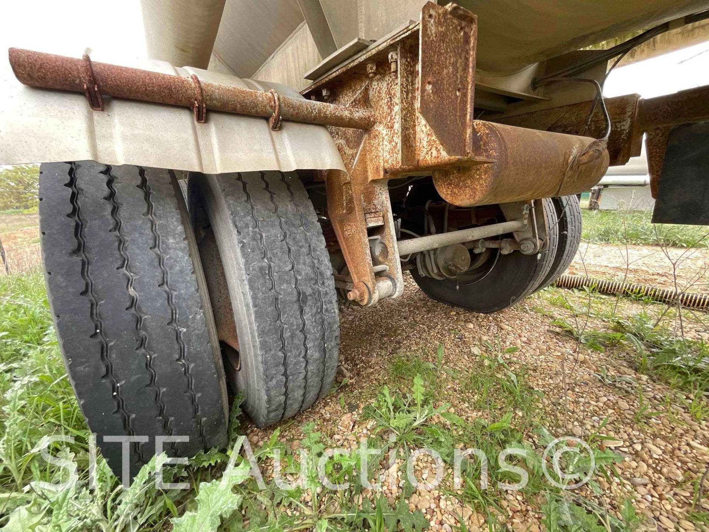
The trailer tire at (130, 309) measures 0.33 metres across.
Of the trailer tire at (130, 309) and the rusty steel bracket at (91, 86), the shallower in depth is the rusty steel bracket.
The width across the rusty metal pipe at (173, 91) works out to 0.05 metres.
Along the camera's viewing axis, the rusty metal pipe at (173, 91) is 0.65 metres out.
End to end, the rusty steel bracket at (91, 86) spans about 0.10 metres.
